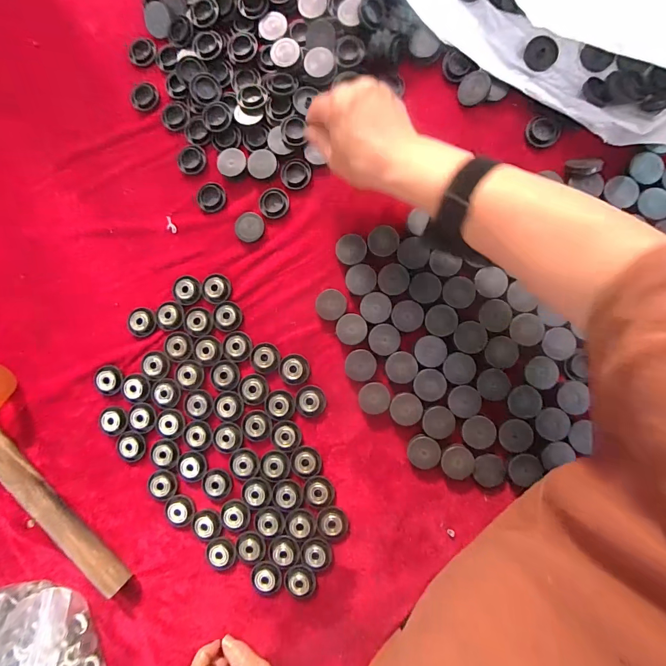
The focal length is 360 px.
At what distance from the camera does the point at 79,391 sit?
1.359 feet

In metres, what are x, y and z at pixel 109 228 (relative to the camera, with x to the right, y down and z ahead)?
(-0.257, -0.121, 0.420)

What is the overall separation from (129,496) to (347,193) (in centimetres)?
41.6

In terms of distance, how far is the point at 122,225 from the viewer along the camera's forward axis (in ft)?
1.373

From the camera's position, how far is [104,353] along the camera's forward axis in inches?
16.43

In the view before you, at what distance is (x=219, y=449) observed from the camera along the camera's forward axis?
39.9cm

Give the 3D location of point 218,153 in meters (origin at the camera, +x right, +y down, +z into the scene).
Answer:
(-0.129, -0.202, 0.410)

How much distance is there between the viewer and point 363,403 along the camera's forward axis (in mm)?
383

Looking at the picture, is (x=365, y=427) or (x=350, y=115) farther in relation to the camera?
(x=365, y=427)

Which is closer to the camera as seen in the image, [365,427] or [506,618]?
[506,618]

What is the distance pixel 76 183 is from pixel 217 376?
0.918 feet

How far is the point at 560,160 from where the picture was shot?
37.9 centimetres

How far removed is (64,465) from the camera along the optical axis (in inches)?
16.21

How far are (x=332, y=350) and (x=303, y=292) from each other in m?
0.072

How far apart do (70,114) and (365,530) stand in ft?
1.898

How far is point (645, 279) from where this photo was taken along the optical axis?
0.650ft

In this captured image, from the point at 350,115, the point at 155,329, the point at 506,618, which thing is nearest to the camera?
the point at 506,618

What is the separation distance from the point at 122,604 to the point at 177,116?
1.814 ft

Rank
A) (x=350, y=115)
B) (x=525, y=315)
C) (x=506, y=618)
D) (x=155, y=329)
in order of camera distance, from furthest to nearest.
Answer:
(x=155, y=329) > (x=525, y=315) > (x=350, y=115) > (x=506, y=618)

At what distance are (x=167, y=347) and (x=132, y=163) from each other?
21.9cm

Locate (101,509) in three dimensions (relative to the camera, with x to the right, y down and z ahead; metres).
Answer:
(-0.260, 0.198, 0.408)

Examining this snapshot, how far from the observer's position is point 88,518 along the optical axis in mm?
405

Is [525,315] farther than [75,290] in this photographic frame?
No
